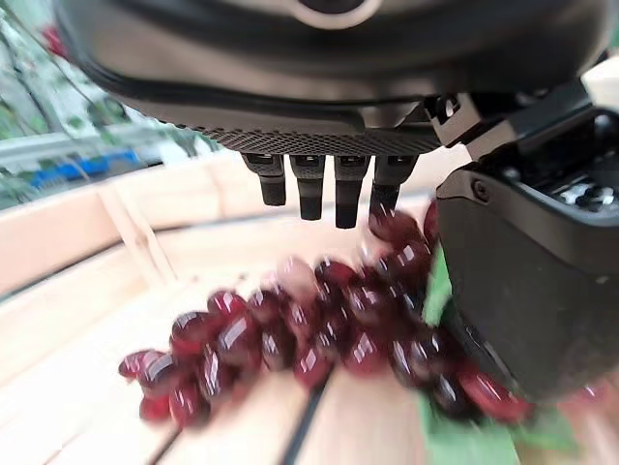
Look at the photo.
<question>Could you estimate how far the spot at [254, 140] is from the camera?</question>
<answer>approximately 80 millimetres</answer>
<question>how far apart the spot at [526, 265] and the spot at [390, 409]</question>
<answer>approximately 112 millimetres</answer>
<question>how much deeper in the frame is the spot at [77, 194] than the spot at [526, 265]</question>
<answer>approximately 247 millimetres</answer>
<question>What margin of depth does the spot at [296, 239] have over the spot at [593, 418]?</question>
<answer>approximately 187 millimetres</answer>
<question>Pick the farther one: the spot at [223, 239] or the spot at [390, 409].</question>
<answer>the spot at [223, 239]</answer>
<question>Find the distance between the spot at [296, 239] and the spot at [77, 194].</question>
<answer>approximately 235 millimetres</answer>
